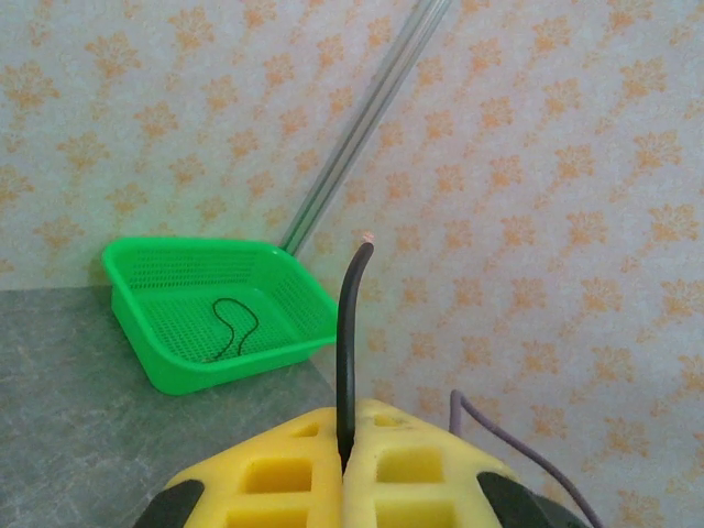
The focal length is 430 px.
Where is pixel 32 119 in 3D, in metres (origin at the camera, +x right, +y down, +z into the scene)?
(-0.347, -0.161, 0.473)

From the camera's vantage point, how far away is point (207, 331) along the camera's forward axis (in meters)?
0.713

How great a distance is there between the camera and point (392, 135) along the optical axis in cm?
77.1

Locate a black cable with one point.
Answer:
(349, 330)

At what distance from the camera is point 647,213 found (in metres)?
0.550

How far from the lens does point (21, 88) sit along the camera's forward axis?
0.448 metres

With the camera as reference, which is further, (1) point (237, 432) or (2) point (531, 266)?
(2) point (531, 266)

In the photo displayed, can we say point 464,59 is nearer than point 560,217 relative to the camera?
No

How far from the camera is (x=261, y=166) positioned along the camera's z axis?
2.402 ft

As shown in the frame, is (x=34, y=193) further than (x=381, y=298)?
No

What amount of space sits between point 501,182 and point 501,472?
654mm

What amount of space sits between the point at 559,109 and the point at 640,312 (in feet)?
0.980

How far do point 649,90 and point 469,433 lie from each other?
1.801ft

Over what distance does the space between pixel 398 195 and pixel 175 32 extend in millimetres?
421

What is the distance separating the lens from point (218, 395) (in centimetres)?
62.7

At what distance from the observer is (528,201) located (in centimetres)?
63.8

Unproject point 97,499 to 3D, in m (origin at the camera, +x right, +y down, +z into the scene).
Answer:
(-0.256, 0.241, 0.440)

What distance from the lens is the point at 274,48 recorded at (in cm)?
60.1
